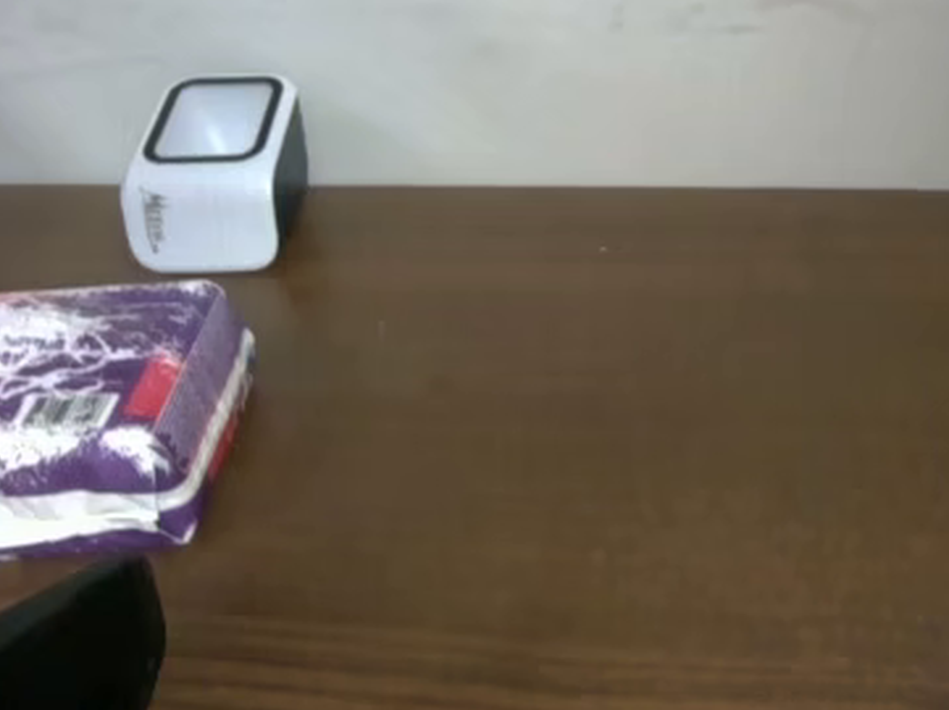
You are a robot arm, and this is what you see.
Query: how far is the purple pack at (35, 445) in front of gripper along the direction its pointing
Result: Looks like 0.175 meters.
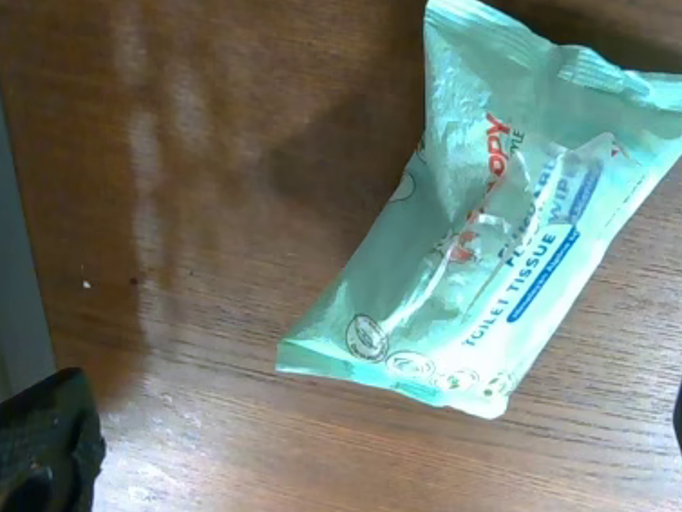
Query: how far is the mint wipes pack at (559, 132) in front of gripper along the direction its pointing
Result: Looks like 0.065 meters.
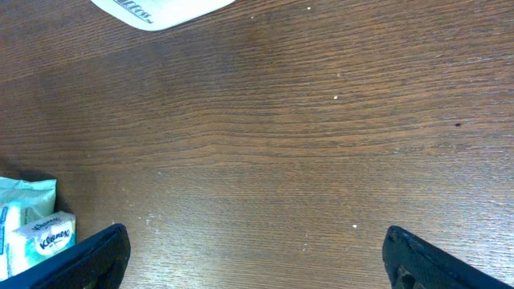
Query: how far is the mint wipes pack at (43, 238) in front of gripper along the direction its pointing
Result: Looks like 0.110 meters.
